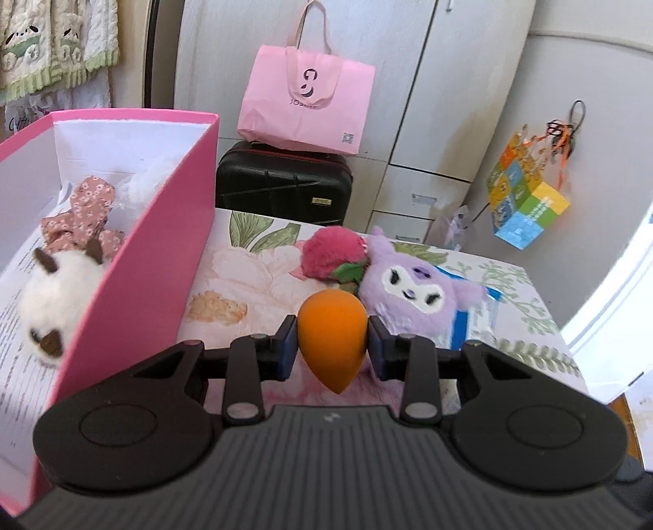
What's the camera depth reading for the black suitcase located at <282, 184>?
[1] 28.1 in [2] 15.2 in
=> 1
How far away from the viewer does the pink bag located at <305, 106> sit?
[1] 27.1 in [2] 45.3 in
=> 1
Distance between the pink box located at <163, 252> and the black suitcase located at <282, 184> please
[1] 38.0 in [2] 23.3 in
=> 2
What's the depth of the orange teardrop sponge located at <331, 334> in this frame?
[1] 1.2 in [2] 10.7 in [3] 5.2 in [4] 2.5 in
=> 3
